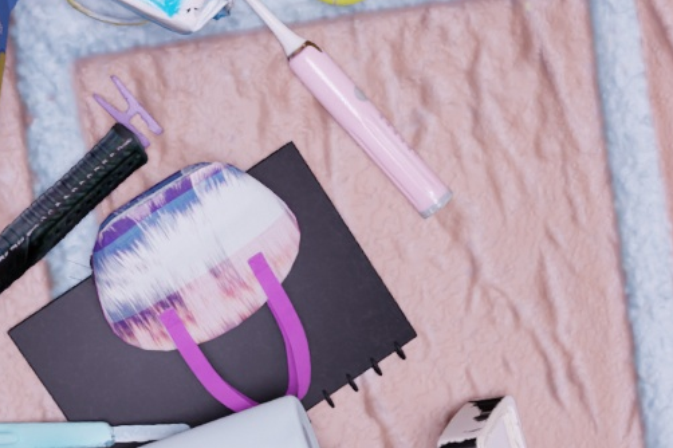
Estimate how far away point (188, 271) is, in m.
0.770
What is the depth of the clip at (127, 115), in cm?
82.2
